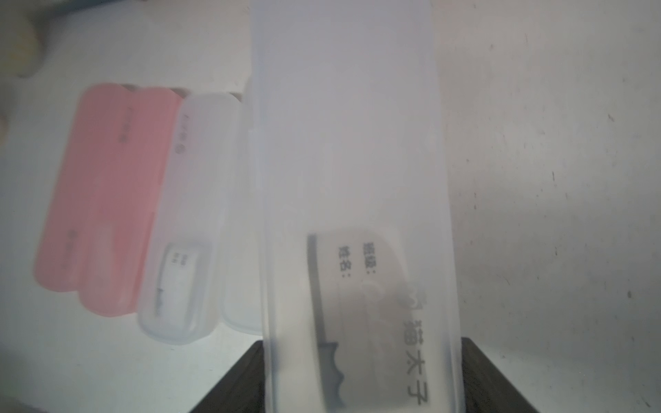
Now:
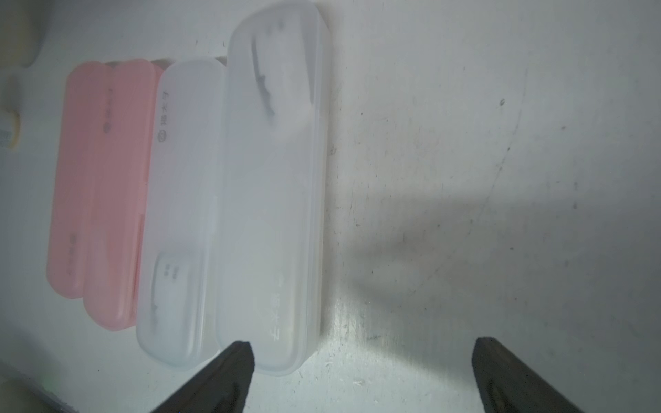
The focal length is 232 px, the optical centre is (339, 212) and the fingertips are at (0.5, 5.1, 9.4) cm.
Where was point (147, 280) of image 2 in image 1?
[154, 267]
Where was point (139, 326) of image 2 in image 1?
[142, 309]
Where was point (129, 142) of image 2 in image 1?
[145, 152]
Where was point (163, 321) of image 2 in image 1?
[168, 303]
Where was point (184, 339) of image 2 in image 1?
[188, 317]
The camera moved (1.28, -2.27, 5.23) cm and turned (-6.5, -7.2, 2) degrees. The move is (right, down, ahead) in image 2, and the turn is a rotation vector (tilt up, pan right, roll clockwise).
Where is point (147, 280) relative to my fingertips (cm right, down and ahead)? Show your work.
Match in image 1: (154, 267)
Lens distortion: small
Corrected for the turn = (154, 267) rotated by (6.5, 7.2, -2) degrees = (202, 242)
Disparity in x = 202 - 147 = 55 px
Pixels from centre = 202 - 339 = -137 px
Depth = (focal length × move right - pixels from centre × move ahead) / disparity = (232 × 1.28 - (-137) × 5.23) / 55 = (296.96 - (-716.51)) / 55 = 1013.47 / 55 = 18.4 cm
Right of the camera ≈ -15.4 cm
Down from the camera ≈ 5.0 cm
Offset = (right, down, depth) - fingertips = (-15.4, 5.0, 18.4) - (0.5, 5.1, 9.4) = (-15.9, -0.1, 9.0) cm
Between the fingers? no
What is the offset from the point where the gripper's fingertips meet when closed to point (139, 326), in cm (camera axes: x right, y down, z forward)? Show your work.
Match in image 1: (142, 309)
Lens distortion: small
Corrected for the turn = (142, 309) rotated by (6.5, 7.2, -2) degrees = (196, 278)
Disparity in x = 196 - 139 = 57 px
Pixels from centre = 196 - 339 = -143 px
Depth = (focal length × move right - pixels from centre × move ahead) / disparity = (232 × 1.28 - (-143) × 5.23) / 57 = (296.96 - (-747.89)) / 57 = 1044.85 / 57 = 18.3 cm
Right of the camera ≈ -16.0 cm
Down from the camera ≈ 8.4 cm
Offset = (right, down, depth) - fingertips = (-16.0, 8.4, 18.3) - (0.5, 5.1, 9.4) = (-16.5, 3.3, 8.9) cm
Between the fingers? no
